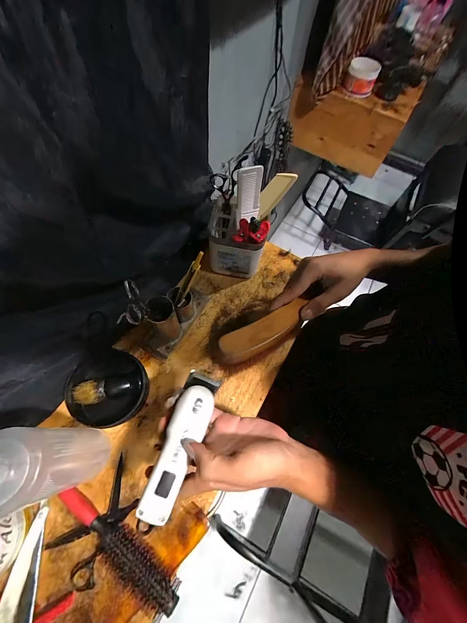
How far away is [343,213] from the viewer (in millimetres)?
1626

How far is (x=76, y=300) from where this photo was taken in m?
0.282

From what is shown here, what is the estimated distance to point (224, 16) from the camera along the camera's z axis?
0.403 metres

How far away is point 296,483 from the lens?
0.238 meters

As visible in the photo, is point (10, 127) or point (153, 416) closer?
point (10, 127)

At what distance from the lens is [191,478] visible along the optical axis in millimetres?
242

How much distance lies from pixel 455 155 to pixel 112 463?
1947 mm

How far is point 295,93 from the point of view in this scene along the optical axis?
756mm

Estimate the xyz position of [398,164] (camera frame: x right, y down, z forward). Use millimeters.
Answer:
(1272, -1132, 1985)

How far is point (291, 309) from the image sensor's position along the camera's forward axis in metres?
0.330

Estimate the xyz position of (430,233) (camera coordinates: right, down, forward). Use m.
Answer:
(0.888, -0.349, 1.159)

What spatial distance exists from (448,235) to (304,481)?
1.352m

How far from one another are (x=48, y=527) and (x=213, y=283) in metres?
0.394

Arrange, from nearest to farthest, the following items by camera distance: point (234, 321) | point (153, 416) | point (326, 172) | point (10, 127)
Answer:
point (10, 127), point (153, 416), point (234, 321), point (326, 172)

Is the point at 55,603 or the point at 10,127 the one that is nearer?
the point at 10,127

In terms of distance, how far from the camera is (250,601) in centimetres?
97.3

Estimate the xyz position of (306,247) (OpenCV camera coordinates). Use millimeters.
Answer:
(491, -432, 1733)

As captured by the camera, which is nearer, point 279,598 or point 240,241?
point 240,241

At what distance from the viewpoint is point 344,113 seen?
783 millimetres

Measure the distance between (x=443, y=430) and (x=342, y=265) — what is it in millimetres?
201

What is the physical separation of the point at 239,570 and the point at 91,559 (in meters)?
1.021

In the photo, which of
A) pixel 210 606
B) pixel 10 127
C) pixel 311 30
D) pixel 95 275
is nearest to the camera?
pixel 10 127

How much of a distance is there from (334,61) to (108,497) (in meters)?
1.053
